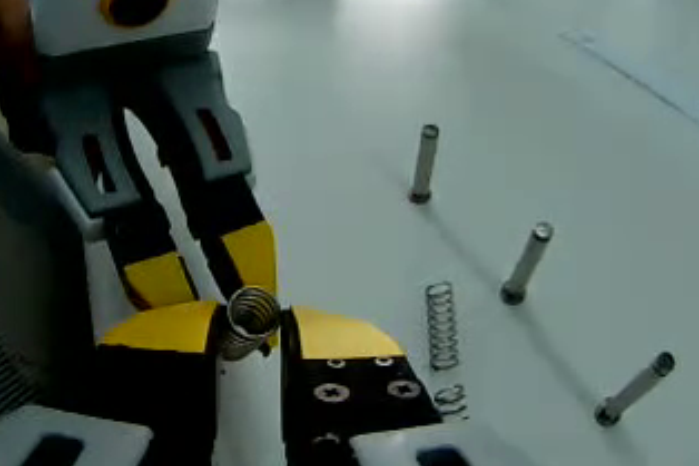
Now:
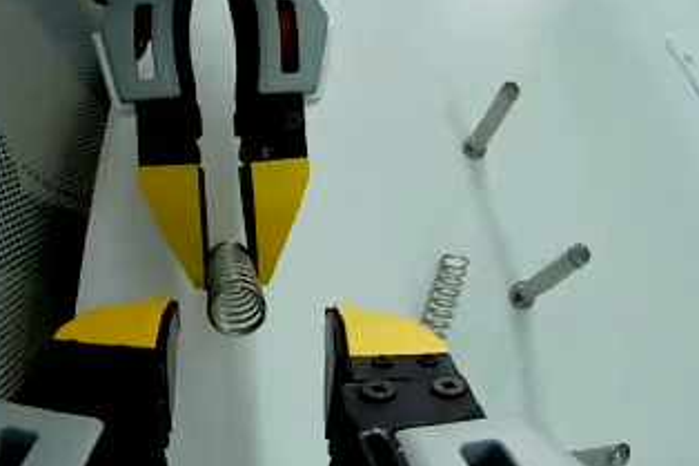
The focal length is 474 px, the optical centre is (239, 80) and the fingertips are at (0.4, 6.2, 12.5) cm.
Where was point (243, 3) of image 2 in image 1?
[168, 120]
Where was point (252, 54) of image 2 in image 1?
[190, 154]
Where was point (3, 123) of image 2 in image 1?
out of view
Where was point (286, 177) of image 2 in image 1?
[253, 240]
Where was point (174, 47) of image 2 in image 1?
[124, 161]
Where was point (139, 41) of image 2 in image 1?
[93, 165]
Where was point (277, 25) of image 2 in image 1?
[202, 128]
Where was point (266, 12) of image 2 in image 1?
[190, 120]
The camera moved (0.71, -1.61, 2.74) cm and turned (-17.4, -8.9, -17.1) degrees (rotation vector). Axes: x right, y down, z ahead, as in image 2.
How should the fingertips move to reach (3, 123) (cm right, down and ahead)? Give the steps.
Same point in image 1: out of view, so can't triangulate
Depth by eye ≈ 25.7 cm
Right of the camera ≈ -14.1 cm
Down from the camera ≈ 2.6 cm
Offset = (right, down, depth) − fingertips = (-14.1, 2.6, 25.7) − (0.4, 6.2, 12.5) = (-14.5, -3.6, 13.2) cm
Would closing now pinch that exact spot? no
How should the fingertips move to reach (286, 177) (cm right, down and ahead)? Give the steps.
Same point in image 1: (253, 240)
Lens distortion: too large to triangulate
Depth by eye ≈ 15.4 cm
Right of the camera = (x − centre x) × depth ÷ focal length = (286 − 239) × 15.4 ÷ 474 = 1.5 cm
Down from the camera = (y − centre y) × depth ÷ focal length = (177 − 80) × 15.4 ÷ 474 = 3.2 cm
Offset = (right, down, depth) − fingertips = (1.5, 3.2, 15.4) − (0.4, 6.2, 12.5) = (1.1, -3.0, 2.9) cm
Would closing now pinch that exact spot? no
